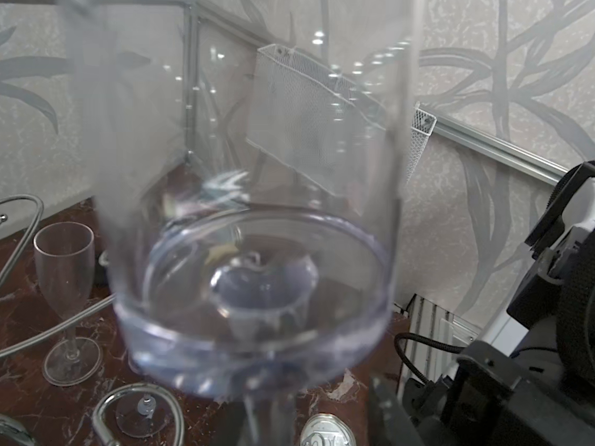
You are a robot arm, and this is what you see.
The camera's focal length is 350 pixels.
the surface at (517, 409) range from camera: 4 inches.
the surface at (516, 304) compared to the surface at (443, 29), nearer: The surface at (516, 304).
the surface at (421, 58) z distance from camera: 24 inches.
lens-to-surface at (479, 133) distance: 24 inches.
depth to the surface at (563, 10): 20 inches.
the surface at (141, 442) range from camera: 19 inches.
